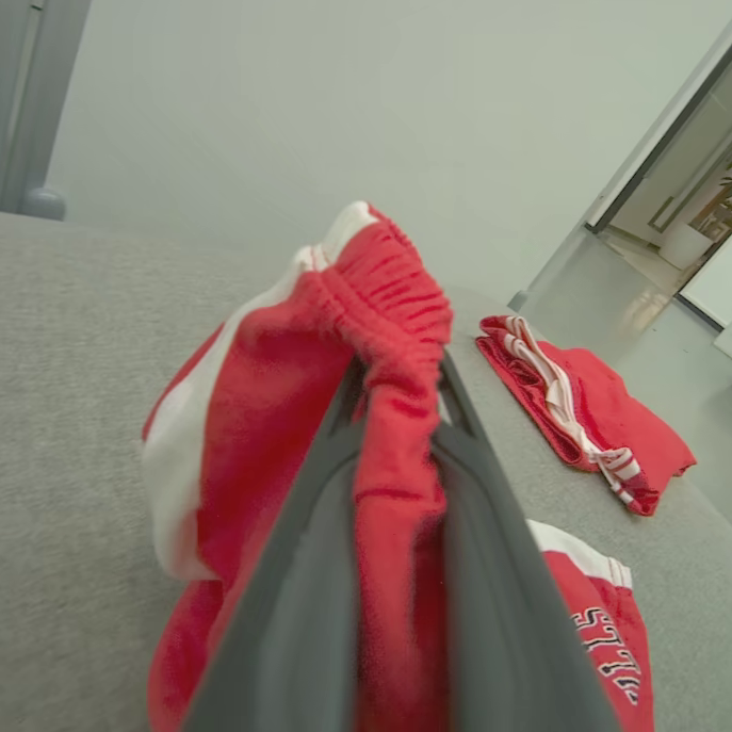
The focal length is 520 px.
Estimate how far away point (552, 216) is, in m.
1.074
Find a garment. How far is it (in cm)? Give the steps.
Location: (610, 438)
Opposite edges: (490, 317), (663, 491)
Span in the image = √((663 - 490)² + (491 - 317)²) = 245 px
True span ≈ 19.7 cm
Distance from the camera = focal length · true span / span in the image = 520 · 19.7 / 245 = 41.8 cm
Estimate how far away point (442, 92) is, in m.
0.742
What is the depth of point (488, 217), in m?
0.977
